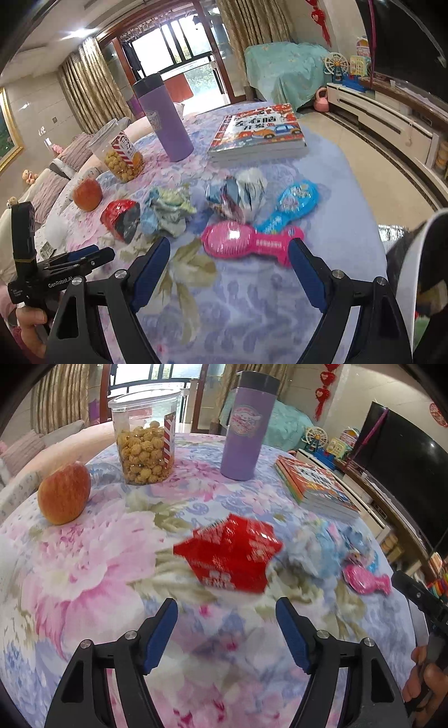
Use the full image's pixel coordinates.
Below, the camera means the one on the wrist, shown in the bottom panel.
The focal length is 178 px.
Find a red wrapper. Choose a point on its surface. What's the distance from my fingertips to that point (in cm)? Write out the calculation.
Where the fingertips would meet: at (225, 603), depth: about 13.1 cm
Red wrapper: at (228, 553), depth: about 12.7 cm
Ahead = object depth - fingertip depth = 12.7 - 13.1 = -0.4 cm
Right of the fingertips: about 0.2 cm
Down from the fingertips: about -3.8 cm
Straight-line distance = sqrt(ahead^2 + right^2 + down^2) = sqrt((-0.4)^2 + 0.2^2 + (-3.8)^2) = 3.8 cm
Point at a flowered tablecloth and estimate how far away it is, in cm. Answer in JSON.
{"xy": [98, 560], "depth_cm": 14.9}
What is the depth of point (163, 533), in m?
0.185
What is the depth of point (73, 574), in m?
0.133
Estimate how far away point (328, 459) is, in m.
1.258
